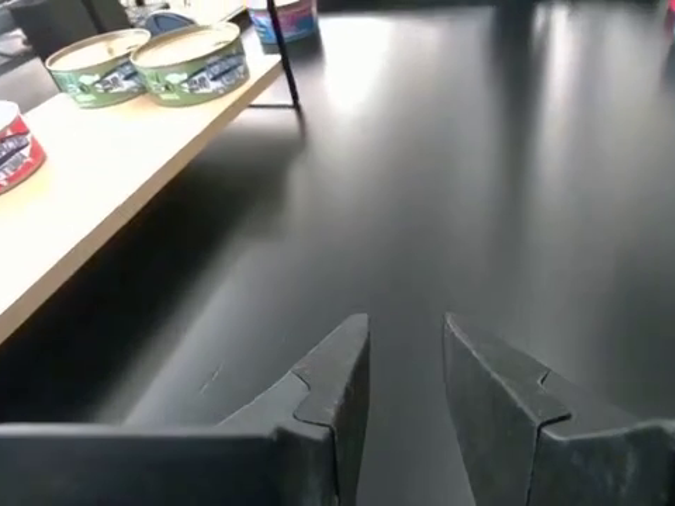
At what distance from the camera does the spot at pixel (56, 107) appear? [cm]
Its depth is about 42.1 centimeters.

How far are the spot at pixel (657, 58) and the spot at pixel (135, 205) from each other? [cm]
They're about 43.9 centimeters apart.

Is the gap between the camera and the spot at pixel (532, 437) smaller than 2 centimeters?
No.

